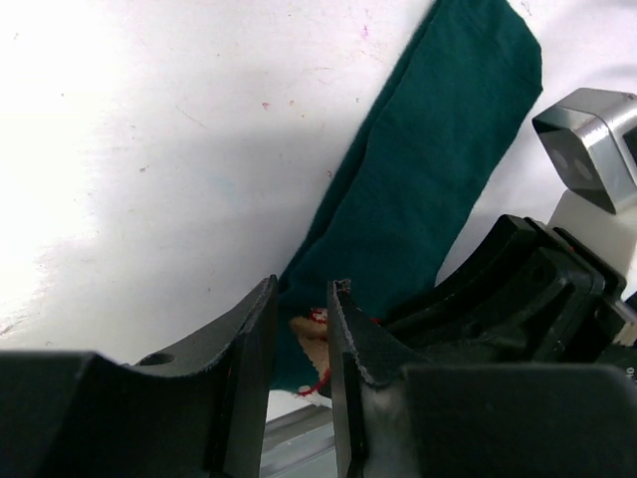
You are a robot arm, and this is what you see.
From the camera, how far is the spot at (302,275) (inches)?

7.2in

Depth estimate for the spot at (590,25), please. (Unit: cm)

23.3cm

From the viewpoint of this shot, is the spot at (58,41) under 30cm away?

Yes

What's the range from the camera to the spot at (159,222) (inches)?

6.2in

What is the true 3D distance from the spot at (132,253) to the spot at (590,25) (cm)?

28.5cm

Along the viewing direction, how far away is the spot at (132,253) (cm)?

15.5cm

